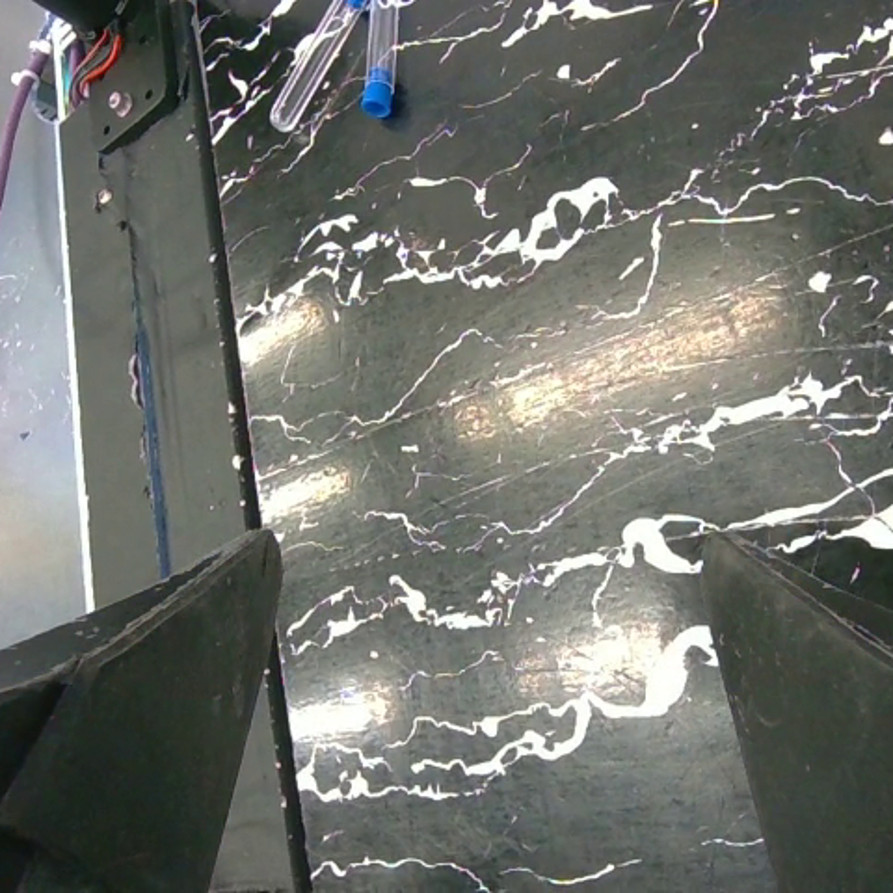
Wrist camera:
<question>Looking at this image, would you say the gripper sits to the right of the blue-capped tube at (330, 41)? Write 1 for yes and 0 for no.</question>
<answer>1</answer>
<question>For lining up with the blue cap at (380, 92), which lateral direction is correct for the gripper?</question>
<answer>left</answer>
